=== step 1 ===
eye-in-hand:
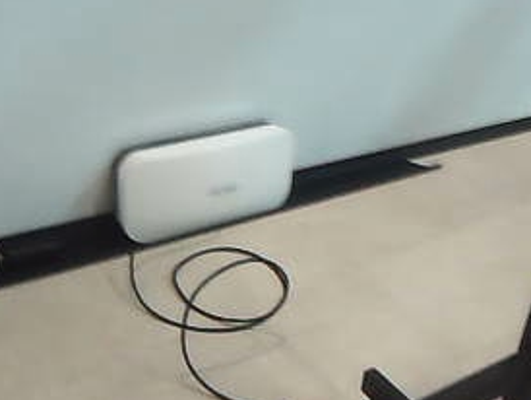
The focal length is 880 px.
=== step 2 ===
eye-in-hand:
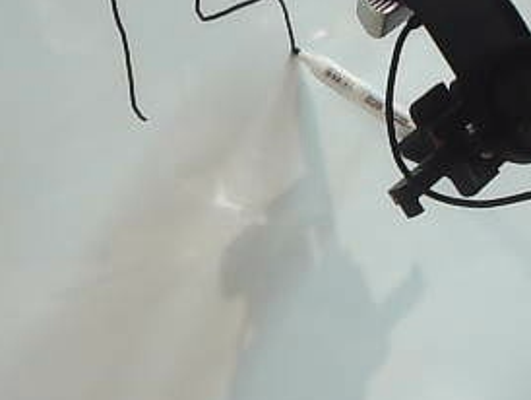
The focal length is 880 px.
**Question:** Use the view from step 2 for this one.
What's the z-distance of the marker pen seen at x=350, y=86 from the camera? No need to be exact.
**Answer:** About 61 centimetres.

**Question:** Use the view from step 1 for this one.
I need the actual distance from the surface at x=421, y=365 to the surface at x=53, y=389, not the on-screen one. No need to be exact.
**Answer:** It comes to 62 centimetres.

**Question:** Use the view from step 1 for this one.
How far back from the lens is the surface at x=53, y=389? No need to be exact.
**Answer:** It's roughly 139 centimetres from the lens.

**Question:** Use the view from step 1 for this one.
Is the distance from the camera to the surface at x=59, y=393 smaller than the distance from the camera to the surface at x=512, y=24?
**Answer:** no

